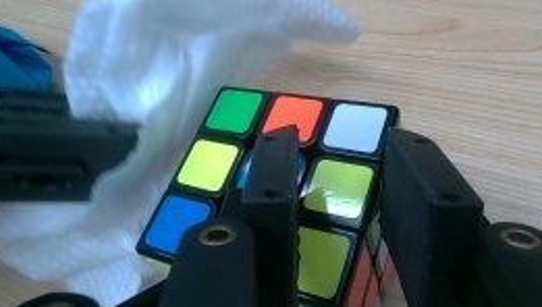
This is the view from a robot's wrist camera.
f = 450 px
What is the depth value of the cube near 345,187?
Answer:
3.6 in
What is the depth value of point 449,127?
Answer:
6.8 in
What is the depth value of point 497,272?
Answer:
2.5 in
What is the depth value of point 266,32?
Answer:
5.8 in
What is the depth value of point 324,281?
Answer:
3.3 in
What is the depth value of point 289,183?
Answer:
3.0 in
